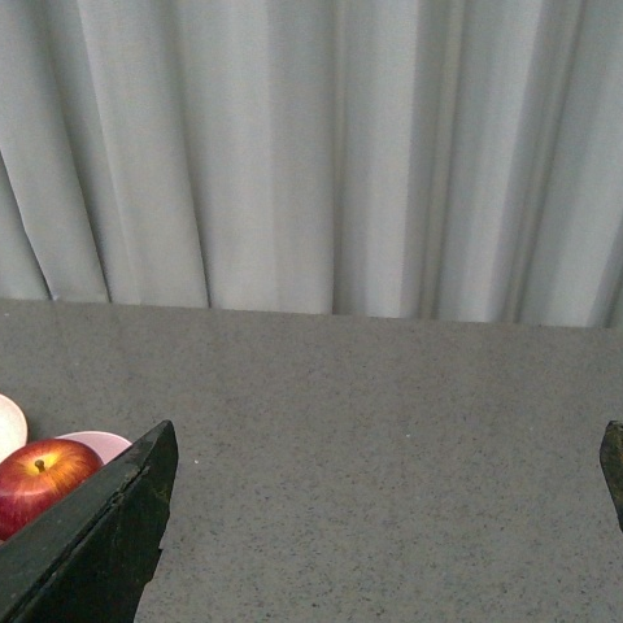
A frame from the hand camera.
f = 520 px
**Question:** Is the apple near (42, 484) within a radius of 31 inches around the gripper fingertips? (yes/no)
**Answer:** yes

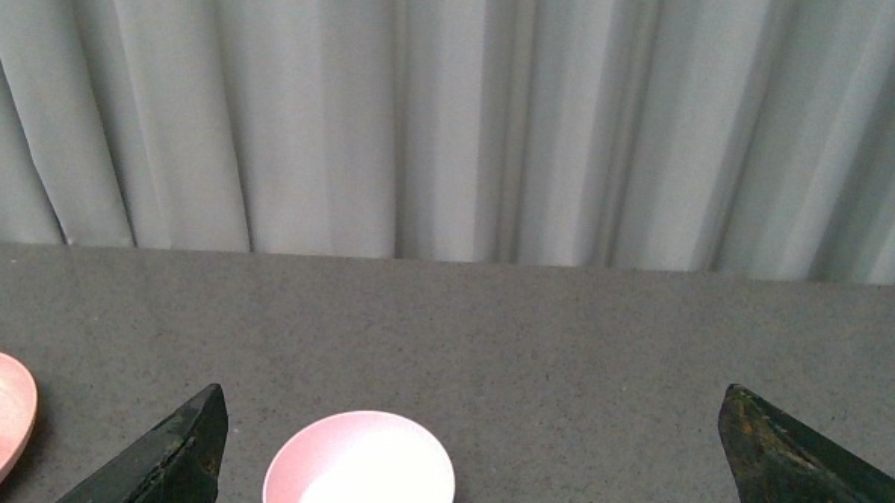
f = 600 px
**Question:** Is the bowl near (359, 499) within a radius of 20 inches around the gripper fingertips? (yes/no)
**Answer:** yes

